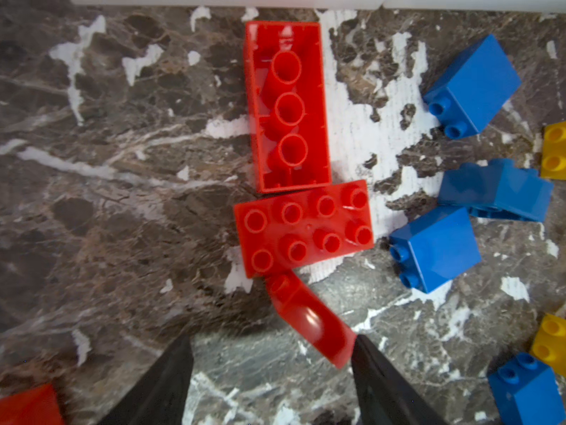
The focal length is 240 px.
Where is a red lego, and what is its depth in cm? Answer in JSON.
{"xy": [282, 46], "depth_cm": 10.4}
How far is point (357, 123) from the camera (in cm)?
13.2
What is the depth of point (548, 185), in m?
0.118
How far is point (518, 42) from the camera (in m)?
0.148
